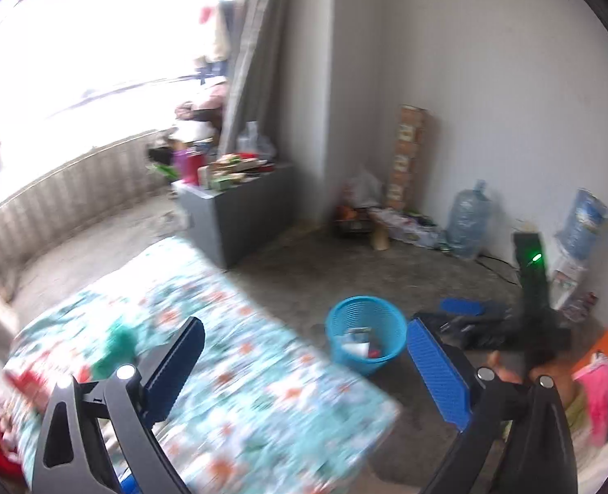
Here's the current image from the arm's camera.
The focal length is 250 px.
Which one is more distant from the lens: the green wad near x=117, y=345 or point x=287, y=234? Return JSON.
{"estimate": "point x=287, y=234"}
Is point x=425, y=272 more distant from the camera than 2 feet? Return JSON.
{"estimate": true}
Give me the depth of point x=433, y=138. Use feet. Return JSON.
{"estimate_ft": 4.5}
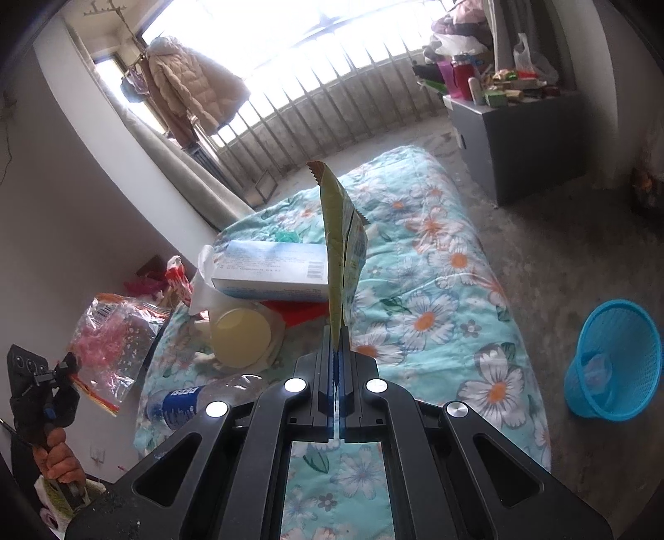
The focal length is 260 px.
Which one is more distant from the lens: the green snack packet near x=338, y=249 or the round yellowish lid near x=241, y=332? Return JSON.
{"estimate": "round yellowish lid"}
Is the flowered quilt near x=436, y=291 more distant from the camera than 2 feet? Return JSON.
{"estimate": false}
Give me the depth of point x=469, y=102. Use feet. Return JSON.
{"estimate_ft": 2.3}
